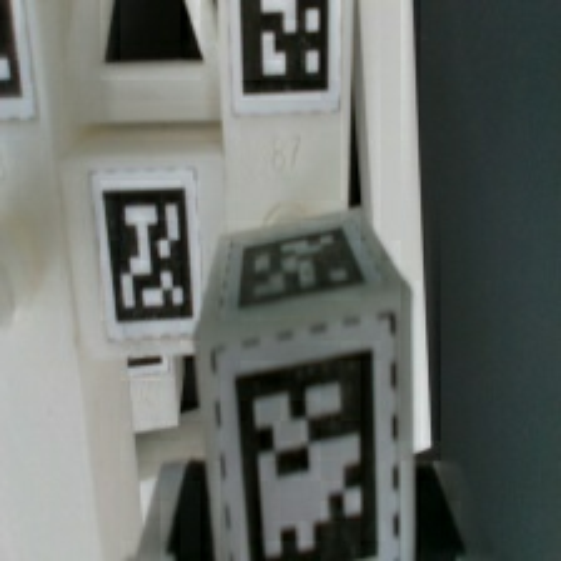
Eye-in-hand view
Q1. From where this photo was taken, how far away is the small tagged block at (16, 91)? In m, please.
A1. ~0.091 m

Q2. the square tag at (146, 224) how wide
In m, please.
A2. ~0.025 m

